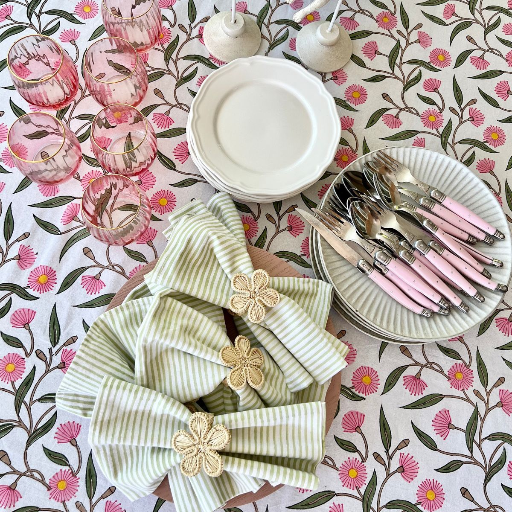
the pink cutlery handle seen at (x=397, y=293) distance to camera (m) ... 0.869
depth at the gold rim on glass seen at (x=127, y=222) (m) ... 0.889
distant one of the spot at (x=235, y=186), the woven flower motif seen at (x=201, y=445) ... spot at (x=235, y=186)
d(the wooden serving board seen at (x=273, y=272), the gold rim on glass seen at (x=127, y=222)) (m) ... 0.205
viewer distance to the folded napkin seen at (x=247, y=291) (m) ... 0.809
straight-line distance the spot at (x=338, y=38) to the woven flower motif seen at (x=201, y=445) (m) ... 0.617
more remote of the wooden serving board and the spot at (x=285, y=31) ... spot at (x=285, y=31)
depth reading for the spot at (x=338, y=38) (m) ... 0.997
